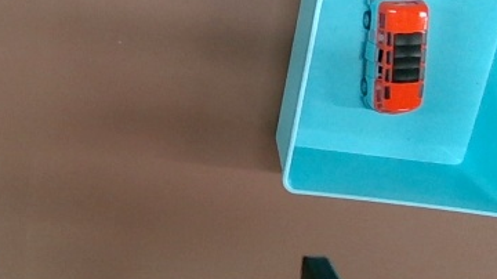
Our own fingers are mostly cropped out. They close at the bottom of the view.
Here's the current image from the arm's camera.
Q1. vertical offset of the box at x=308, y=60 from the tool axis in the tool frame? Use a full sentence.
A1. The up/down offset of the box at x=308, y=60 from the tool axis, in the tool frame, is 36 mm up.

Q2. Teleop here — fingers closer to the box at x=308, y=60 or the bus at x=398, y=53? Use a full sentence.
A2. Among the box at x=308, y=60 and the bus at x=398, y=53, the end effector's fingertips are closer to the box.

